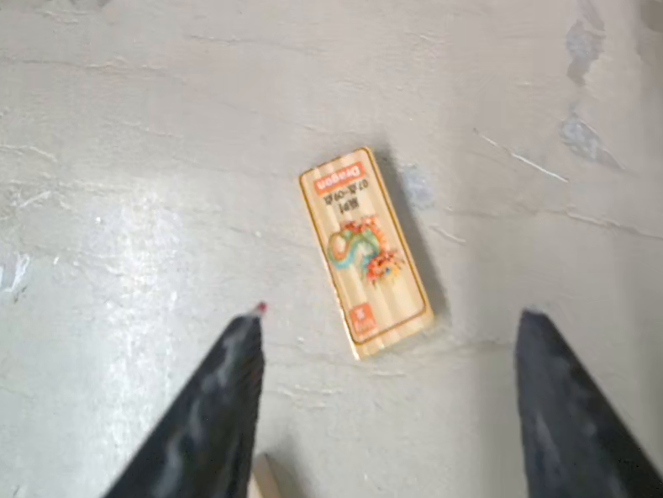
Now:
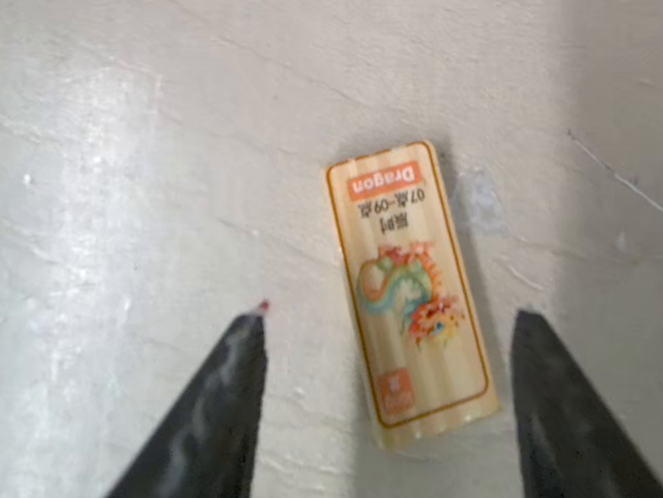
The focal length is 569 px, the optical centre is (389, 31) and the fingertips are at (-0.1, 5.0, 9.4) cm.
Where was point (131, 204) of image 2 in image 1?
[170, 227]
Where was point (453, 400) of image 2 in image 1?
[402, 319]
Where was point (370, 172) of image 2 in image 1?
[328, 173]
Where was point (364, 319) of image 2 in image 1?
[335, 274]
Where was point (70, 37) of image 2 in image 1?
[117, 120]
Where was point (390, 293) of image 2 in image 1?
[351, 253]
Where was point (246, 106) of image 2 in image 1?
[242, 147]
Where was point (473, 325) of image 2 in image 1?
[411, 267]
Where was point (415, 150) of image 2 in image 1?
[358, 154]
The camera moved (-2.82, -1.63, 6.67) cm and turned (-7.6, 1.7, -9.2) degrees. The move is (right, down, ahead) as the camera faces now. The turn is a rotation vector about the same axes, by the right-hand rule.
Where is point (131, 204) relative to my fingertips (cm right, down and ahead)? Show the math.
In image 1: (170, 227)
Lens distortion: small
With the camera's turn undone = (170, 227) rotated by (7.6, -1.7, 9.2) degrees = (136, 110)
Shift in y = 110 − 204 = -94 px
Pixels from centre = 110 − 31 = 79 px
Depth = (focal length × move down − pixels from centre × move ahead) / shift = (569 × (-1.63) − 79 × 6.67) / (-94) = (-927.47 − 526.93) / (-94) = -1454.4 / (-94) = 15.5 cm
Right of the camera ≈ -7.0 cm
Down from the camera ≈ 4.4 cm
Offset = (right, down, depth) − fingertips = (-7.0, 4.4, 15.5) − (-0.1, 5.0, 9.4) = (-6.9, -0.6, 6.1) cm
Would closing now pinch that exact spot? no
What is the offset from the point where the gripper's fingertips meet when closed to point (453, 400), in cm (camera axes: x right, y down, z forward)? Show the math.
In image 1: (402, 319)
Lens distortion: small
With the camera's turn undone = (402, 319) rotated by (7.6, -1.7, 9.2) degrees = (347, 227)
Shift in y = 227 − 400 = -173 px
Pixels from centre = 227 − 31 = 196 px
Depth = (focal length × move down − pixels from centre × move ahead) / shift = (569 × (-1.63) − 196 × 6.67) / (-173) = (-927.47 − 1307.32) / (-173) = -2234.79 / (-173) = 12.9 cm
Right of the camera ≈ 1.5 cm
Down from the camera ≈ 7.8 cm
Offset = (right, down, depth) − fingertips = (1.5, 7.8, 12.9) − (-0.1, 5.0, 9.4) = (1.6, 2.8, 3.5) cm
Would closing now pinch that exact spot? no
